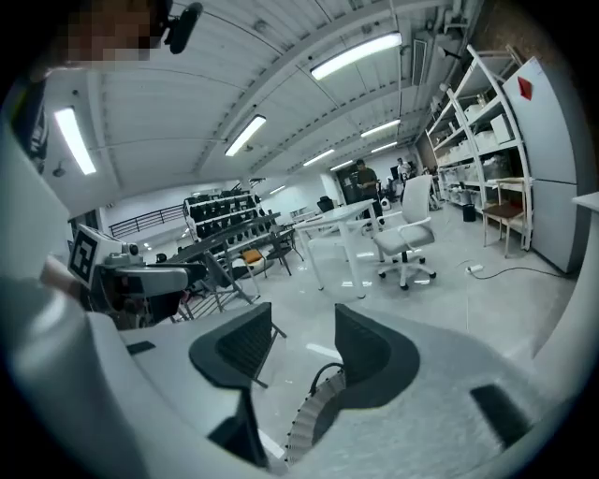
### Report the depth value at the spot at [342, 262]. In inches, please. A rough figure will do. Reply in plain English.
The spot at [342, 262] has a depth from the camera of 82 in.

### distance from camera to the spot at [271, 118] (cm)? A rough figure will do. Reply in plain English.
The camera sees the spot at [271, 118] at a depth of 238 cm.

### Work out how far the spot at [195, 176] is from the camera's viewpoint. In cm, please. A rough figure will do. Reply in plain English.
Along the camera's viewing axis, the spot at [195, 176] is 311 cm out.

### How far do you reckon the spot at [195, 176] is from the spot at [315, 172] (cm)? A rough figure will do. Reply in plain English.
The distance separating the spot at [195, 176] and the spot at [315, 172] is roughly 391 cm.

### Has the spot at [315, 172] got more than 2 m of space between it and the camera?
Yep.

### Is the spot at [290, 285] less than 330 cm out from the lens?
Yep.

